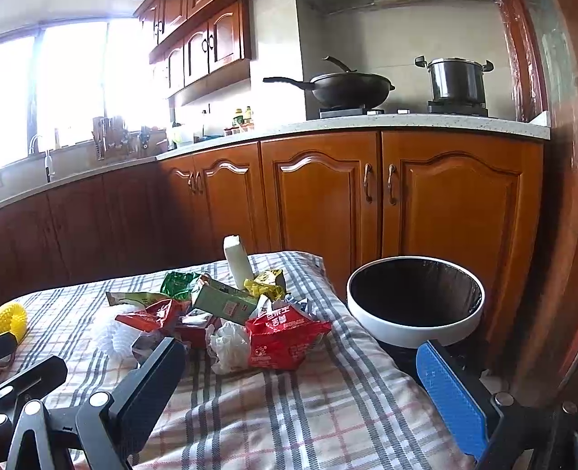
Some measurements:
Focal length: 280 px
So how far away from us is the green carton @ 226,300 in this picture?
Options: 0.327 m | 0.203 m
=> 0.327 m
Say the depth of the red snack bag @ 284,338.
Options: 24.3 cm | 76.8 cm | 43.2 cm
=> 24.3 cm
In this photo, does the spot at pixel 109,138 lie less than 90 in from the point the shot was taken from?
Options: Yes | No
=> Yes
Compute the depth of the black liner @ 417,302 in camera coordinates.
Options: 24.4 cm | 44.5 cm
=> 44.5 cm
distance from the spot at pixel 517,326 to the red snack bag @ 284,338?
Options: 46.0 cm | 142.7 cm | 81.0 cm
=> 81.0 cm
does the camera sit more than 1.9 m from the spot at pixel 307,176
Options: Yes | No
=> No
